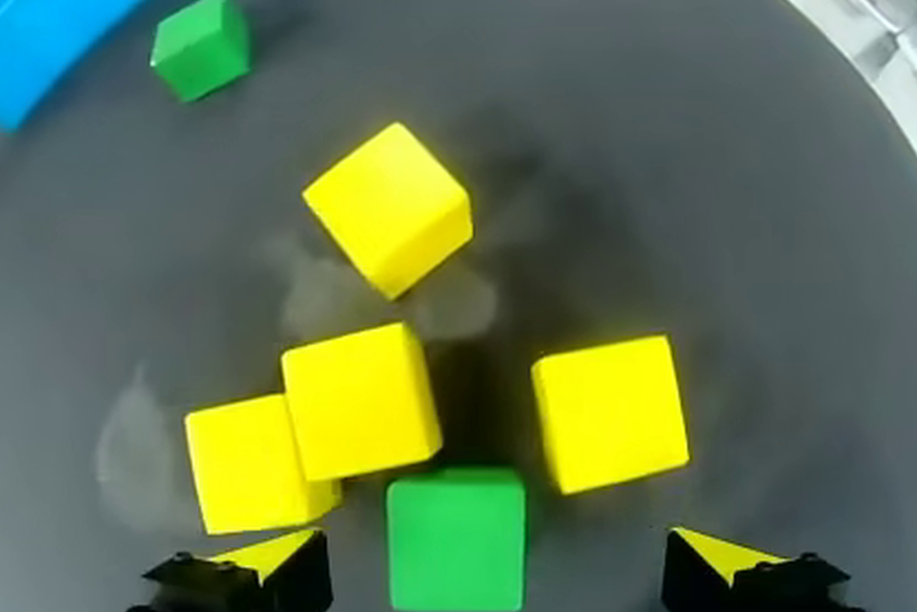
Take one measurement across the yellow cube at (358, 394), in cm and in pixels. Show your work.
Physical size ≈ 2.9 cm
Opposite edges: (345, 335), (375, 469)
Apparent size = √((375 - 345)² + (469 - 335)²) = 137 px
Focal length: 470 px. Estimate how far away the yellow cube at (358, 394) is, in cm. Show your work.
Depth = focal length · physical size / apparent size = 470 · 2.9 / 137 = 9.9 cm
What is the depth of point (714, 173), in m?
0.133
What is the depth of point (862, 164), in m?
0.137
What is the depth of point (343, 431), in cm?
9.5
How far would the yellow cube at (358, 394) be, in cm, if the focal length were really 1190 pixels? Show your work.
Depth = focal length · physical size / apparent size = 1190 · 2.9 / 137 = 25.2 cm
